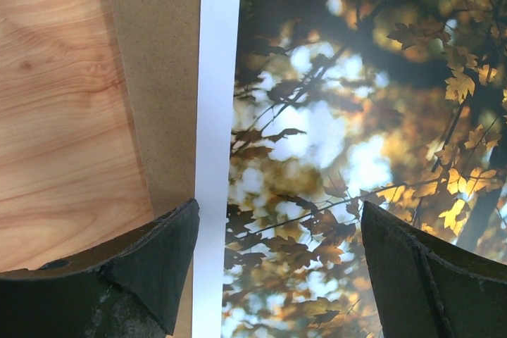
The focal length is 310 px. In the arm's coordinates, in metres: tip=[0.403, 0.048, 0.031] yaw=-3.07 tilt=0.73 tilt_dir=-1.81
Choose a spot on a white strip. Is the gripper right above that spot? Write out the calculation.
White strip: at (220, 15)
Where the gripper would land: (274, 201)
Offset right in the picture ≈ -0.026 m
Offset up in the picture ≈ 0.086 m
Picture right, in the arm's axes = (cos(yaw), sin(yaw)) = (cos(-3.07), sin(-3.07)) = (-0.997, -0.072)
Picture up, in the arm's axes = (-sin(yaw), cos(yaw)) = (0.072, -0.997)
Move = offset right × picture right + offset up × picture up = -0.026 × (-0.997, -0.072) + 0.086 × (0.072, -0.997) = (0.032, -0.084) m
New position = tip + move = (0.403, 0.048) + (0.032, -0.084) = (0.435, -0.036) m
Length of the move = √(0.032² + (-0.084)²) = 0.090 m
Lined up (within 0.02 m)? 0.090 ≥ 0.02, so no
